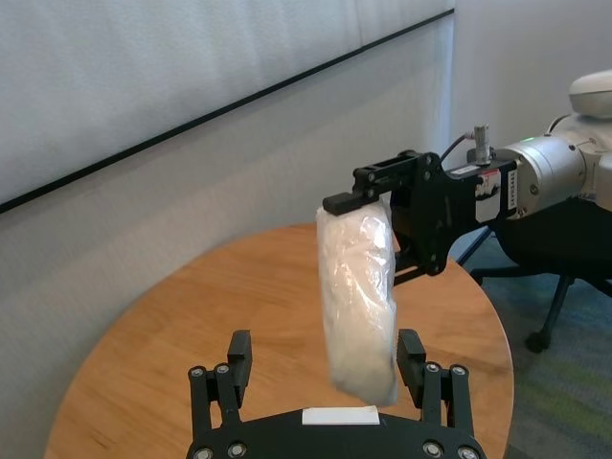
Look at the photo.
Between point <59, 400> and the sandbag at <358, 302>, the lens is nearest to the sandbag at <358, 302>.
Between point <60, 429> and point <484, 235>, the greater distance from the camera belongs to point <484, 235>.
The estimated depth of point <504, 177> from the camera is 10.9in.
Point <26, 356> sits 23.1in from the camera.
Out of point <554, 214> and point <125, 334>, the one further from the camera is point <554, 214>.
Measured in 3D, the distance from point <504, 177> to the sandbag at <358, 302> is 6.5in.
